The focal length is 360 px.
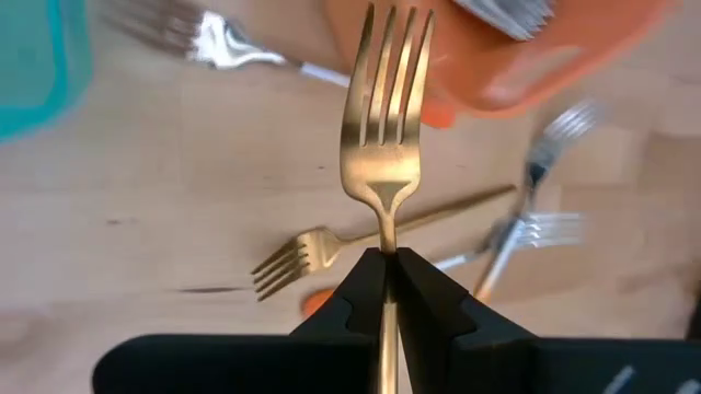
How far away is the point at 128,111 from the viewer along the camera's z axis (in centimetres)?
14.1

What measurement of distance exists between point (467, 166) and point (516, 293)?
12.2 centimetres

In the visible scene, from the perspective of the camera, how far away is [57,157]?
0.135 m

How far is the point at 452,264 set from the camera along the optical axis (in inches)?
9.42

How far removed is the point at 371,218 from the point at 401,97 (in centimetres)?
10.6

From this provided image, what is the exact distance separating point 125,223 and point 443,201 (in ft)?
0.559

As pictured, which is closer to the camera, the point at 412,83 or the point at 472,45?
the point at 412,83

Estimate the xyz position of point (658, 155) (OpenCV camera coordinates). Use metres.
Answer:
(0.280, -0.041, 0.322)

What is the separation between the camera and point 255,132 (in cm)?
16.4

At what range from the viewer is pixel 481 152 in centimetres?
22.7

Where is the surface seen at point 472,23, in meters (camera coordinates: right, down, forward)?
(0.065, -0.097, 0.192)

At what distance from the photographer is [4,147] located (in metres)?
0.128

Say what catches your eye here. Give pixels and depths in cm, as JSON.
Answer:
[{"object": "gold fork", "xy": [386, 120], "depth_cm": 10.3}]

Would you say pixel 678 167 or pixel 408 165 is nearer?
pixel 408 165

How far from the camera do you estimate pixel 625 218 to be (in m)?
0.323

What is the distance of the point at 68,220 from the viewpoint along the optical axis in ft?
0.466

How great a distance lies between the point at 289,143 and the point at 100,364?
5.68 inches

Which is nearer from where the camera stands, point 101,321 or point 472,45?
point 101,321
